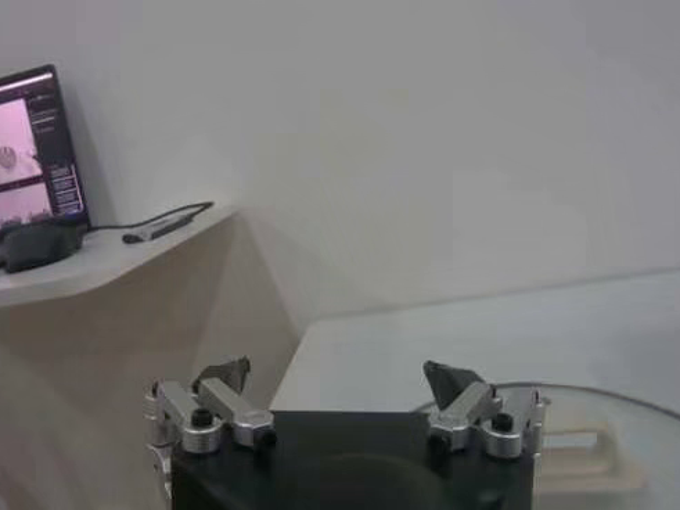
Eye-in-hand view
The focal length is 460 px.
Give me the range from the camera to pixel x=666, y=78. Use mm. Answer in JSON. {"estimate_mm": 576}
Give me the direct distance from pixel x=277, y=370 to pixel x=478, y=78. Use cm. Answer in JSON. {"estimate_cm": 53.4}
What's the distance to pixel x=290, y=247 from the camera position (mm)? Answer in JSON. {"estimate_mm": 700}
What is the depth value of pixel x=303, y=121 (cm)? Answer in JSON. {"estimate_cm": 65.0}
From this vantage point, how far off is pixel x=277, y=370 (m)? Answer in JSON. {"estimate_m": 0.756}
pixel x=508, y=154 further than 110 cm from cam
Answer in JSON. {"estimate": false}
